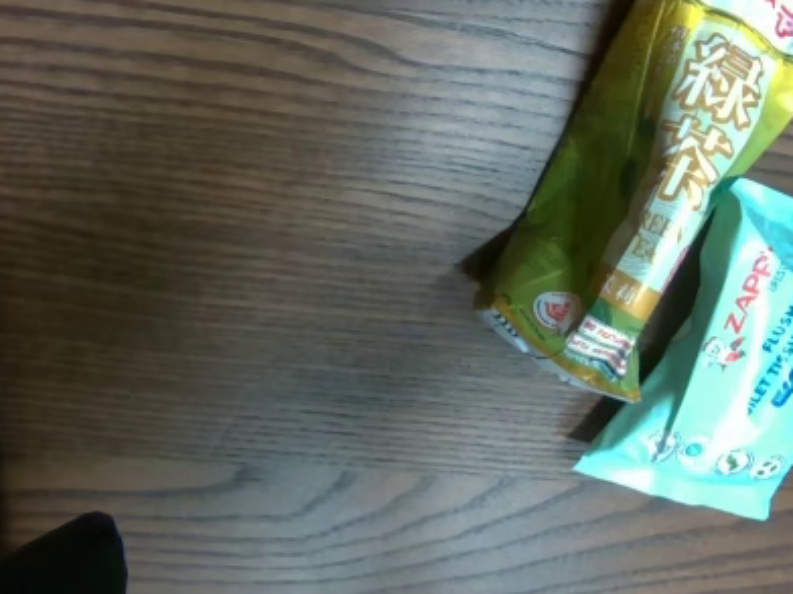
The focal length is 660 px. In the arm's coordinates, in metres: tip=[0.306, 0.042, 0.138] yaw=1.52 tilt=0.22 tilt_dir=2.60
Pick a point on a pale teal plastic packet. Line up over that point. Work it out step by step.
Pale teal plastic packet: pixel (700, 447)
Going straight down, the gripper lands at: (412, 304)
Error right in the picture ≈ 0.100 m
Error up in the picture ≈ -0.046 m
Picture right, in the arm's axes = (cos(yaw), sin(yaw)) = (cos(1.52), sin(1.52)) = (0.051, 0.999)
Picture up, in the arm's axes = (-sin(yaw), cos(yaw)) = (-0.999, 0.051)
Move = error right × picture right + error up × picture up = 0.100 × (0.051, 0.999) + (-0.046) × (-0.999, 0.051) = (0.051, 0.098) m
New position = tip + move = (0.306, 0.042) + (0.051, 0.098) = (0.357, 0.140) m
Distance to move = √(0.051² + 0.098²) = 0.110 m
Already lined up (within 0.02 m)? 0.110 ≥ 0.02, so no
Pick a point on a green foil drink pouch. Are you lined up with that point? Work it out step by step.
Green foil drink pouch: pixel (731, 33)
Going straight down, the gripper lands at: (412, 304)
Error right in the picture ≈ 0.083 m
Error up in the picture ≈ 0.085 m
Picture right, in the arm's axes = (cos(yaw), sin(yaw)) = (cos(1.52), sin(1.52)) = (0.051, 0.999)
Picture up, in the arm's axes = (-sin(yaw), cos(yaw)) = (-0.999, 0.051)
Move = error right × picture right + error up × picture up = 0.083 × (0.051, 0.999) + 0.085 × (-0.999, 0.051) = (-0.081, 0.087) m
New position = tip + move = (0.306, 0.042) + (-0.081, 0.087) = (0.225, 0.129) m
Distance to move = √((-0.081)² + 0.087²) = 0.119 m
Lined up (within 0.02 m)? 0.119 ≥ 0.02, so no
